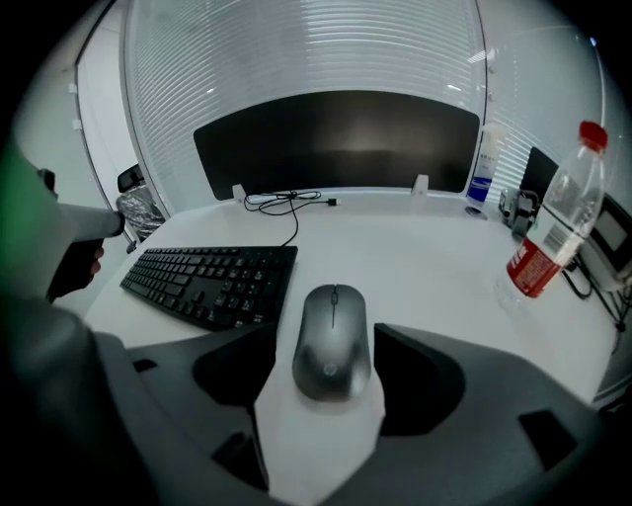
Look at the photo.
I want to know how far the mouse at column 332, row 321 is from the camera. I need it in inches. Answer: It's 5.0 in away.
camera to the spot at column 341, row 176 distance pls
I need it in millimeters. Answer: Somewhere near 368 mm.
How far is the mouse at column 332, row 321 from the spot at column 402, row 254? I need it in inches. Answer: It comes to 5.8 in.
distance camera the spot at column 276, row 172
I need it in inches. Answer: Roughly 14.7 in.
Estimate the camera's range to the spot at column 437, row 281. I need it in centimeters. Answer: Close to 16.2 cm.
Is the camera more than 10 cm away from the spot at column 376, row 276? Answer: Yes.
